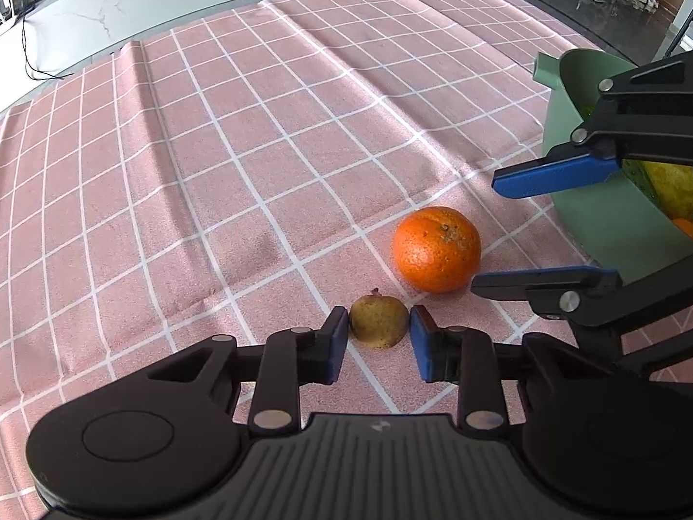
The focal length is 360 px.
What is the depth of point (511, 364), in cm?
9.2
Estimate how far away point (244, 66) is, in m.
0.284
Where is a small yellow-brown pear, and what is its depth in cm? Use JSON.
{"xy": [378, 323], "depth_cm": 15.1}
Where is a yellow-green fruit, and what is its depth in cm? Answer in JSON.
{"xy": [675, 185], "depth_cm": 19.3}
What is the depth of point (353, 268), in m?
0.189
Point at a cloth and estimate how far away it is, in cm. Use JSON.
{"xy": [261, 107], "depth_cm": 25.3}
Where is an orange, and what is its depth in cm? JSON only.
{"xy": [435, 248], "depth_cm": 16.2}
